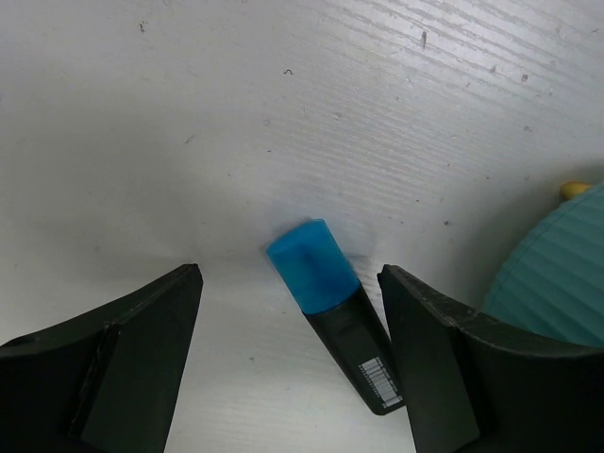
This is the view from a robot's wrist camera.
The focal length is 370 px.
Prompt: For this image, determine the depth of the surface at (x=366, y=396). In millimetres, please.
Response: 172 mm

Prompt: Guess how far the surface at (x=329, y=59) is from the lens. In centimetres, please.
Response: 13.2 cm

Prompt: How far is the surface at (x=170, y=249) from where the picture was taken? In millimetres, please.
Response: 150 mm

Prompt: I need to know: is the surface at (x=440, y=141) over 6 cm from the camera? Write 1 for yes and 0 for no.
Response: 1

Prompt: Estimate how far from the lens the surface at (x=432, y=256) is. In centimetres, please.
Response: 16.3 cm

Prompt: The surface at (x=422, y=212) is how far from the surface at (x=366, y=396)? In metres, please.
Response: 0.089 m

